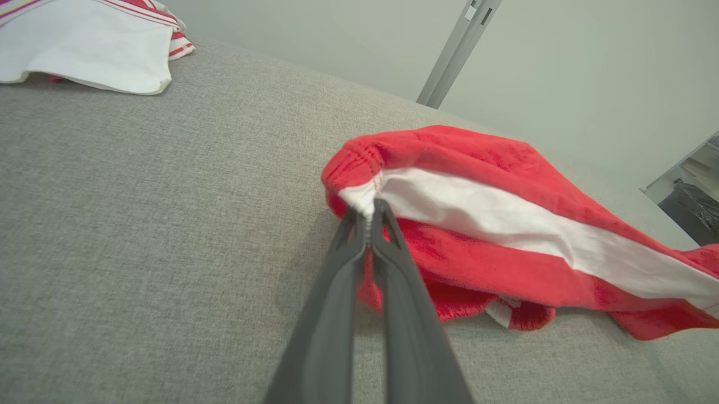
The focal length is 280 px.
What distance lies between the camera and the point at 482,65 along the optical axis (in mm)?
682

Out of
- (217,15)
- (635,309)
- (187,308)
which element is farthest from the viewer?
(217,15)

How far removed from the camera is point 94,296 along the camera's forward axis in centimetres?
11.3

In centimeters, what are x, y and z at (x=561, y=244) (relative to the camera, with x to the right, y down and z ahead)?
(12.0, 3.2, 16.2)

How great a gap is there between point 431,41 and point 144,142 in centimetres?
62.9

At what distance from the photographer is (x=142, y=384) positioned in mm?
102

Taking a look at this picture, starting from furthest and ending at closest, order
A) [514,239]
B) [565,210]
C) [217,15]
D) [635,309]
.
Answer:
[217,15] → [635,309] → [565,210] → [514,239]

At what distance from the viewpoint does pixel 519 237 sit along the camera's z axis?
14.4 centimetres

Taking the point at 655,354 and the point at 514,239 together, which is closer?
the point at 514,239

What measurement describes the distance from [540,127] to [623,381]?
2.609ft

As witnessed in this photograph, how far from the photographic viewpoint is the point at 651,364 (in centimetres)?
19.7

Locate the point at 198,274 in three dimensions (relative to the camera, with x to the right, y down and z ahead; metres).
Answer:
(-0.080, 0.041, 0.133)

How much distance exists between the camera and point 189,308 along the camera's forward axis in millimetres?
123

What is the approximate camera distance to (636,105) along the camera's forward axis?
0.776 metres

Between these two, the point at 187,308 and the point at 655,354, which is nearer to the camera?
the point at 187,308

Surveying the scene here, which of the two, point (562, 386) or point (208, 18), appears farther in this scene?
point (208, 18)

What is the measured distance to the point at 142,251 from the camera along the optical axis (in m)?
0.131

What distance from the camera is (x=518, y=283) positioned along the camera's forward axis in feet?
0.460

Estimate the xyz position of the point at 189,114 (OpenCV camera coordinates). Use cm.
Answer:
(-13.0, -5.9, 20.7)

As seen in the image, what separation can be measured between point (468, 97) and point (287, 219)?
71.1 cm

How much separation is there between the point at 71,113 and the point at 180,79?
0.087 metres

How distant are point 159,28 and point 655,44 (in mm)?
1043

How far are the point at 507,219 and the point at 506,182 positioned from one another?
0.061 ft
